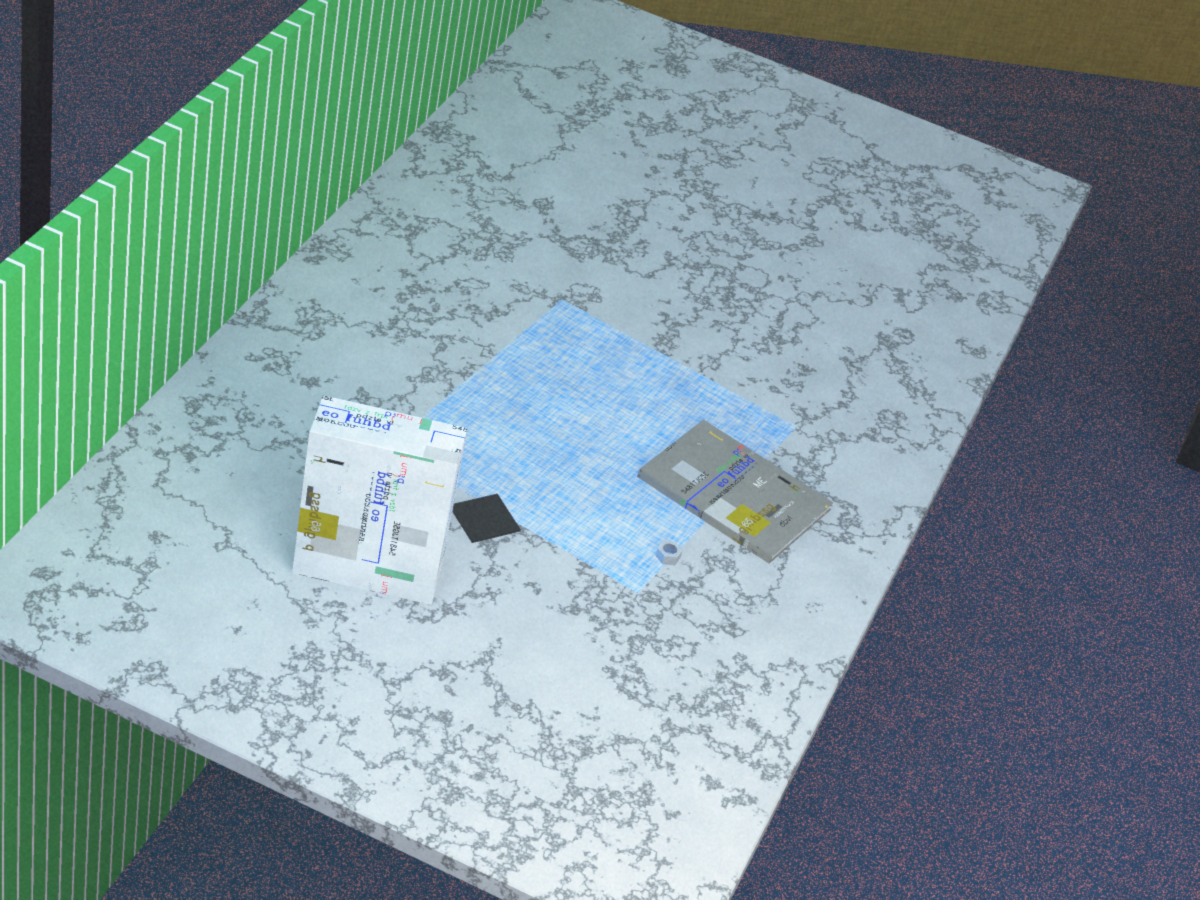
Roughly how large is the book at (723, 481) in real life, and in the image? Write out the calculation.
Real size ~ 19.8 cm
Edge pixels: (669, 446), (802, 534)
Apparent size = sqrt((802 - 669)**2 + (534 - 446)**2) = 159 px
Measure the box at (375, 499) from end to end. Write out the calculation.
Real size ~ 16.0 cm
Edge pixels: (303, 483), (450, 516)
Apparent size = sqrt((450 - 303)**2 + (516 - 483)**2) = 151 px
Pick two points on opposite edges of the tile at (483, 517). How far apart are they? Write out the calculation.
Real size ~ 6.0 cm
Edge pixels: (460, 523), (509, 512)
Apparent size = sqrt((509 - 460)**2 + (523 - 512)**2) = 50 px
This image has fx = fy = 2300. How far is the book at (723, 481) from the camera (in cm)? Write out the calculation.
Depth = focal length * real size / apparent size = 2300 * 19.8 / 159 = 286.4 cm
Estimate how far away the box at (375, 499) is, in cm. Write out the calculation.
Depth = focal length * real size / apparent size = 2300 * 16.0 / 151 = 243.7 cm
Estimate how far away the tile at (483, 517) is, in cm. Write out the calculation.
Depth = focal length * real size / apparent size = 2300 * 6.0 / 50 = 276.0 cm
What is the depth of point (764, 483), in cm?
275.6
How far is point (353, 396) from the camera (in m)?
2.761
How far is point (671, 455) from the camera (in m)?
2.764
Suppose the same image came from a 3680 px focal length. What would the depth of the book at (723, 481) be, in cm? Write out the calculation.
Depth = focal length * real size / apparent size = 3680 * 19.8 / 159 = 458.3 cm
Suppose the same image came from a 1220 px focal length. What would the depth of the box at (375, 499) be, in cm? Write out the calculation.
Depth = focal length * real size / apparent size = 1220 * 16.0 / 151 = 129.3 cm
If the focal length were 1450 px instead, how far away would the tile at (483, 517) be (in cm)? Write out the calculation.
Depth = focal length * real size / apparent size = 1450 * 6.0 / 50 = 174.0 cm
